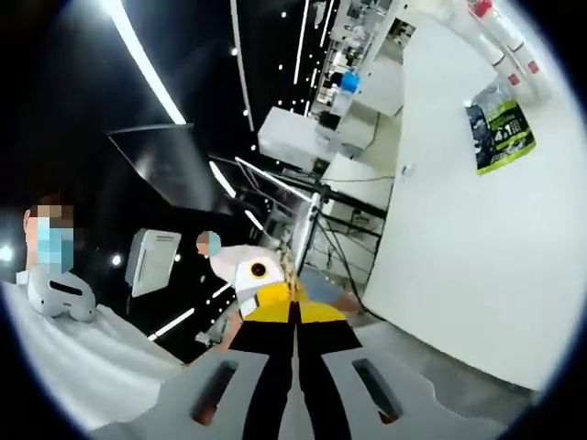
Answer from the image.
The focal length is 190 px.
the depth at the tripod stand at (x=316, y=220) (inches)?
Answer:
19.1
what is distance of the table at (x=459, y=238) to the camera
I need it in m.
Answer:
0.196
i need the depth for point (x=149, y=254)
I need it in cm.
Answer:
193.9
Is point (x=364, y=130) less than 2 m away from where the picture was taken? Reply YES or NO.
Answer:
NO
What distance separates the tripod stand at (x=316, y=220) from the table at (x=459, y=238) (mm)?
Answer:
337
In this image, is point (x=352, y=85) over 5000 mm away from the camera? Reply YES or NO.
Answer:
NO
